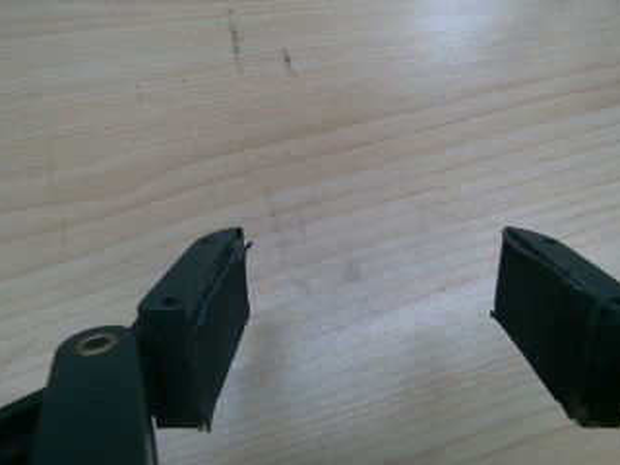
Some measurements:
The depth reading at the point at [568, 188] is 6 inches.
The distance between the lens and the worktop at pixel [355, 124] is 7 inches.
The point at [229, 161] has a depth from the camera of 6 inches.
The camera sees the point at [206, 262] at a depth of 3 inches.
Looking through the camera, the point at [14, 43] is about 7 inches away.
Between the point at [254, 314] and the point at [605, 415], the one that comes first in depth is the point at [605, 415].
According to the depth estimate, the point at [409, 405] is 5 inches from the camera.
